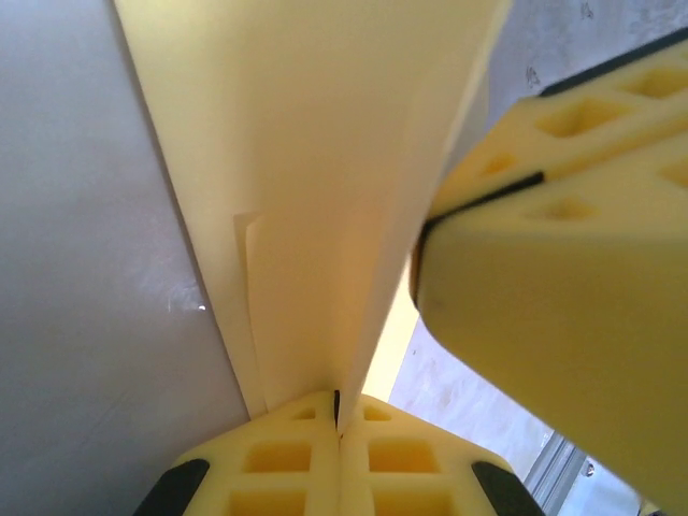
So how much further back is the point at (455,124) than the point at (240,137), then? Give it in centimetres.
4.9 cm
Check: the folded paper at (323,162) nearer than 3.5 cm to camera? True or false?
False
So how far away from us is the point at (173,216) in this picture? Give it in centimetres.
6.3 cm
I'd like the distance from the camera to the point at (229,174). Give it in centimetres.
6.8 cm
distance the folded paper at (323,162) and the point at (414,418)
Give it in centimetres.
5.1 cm
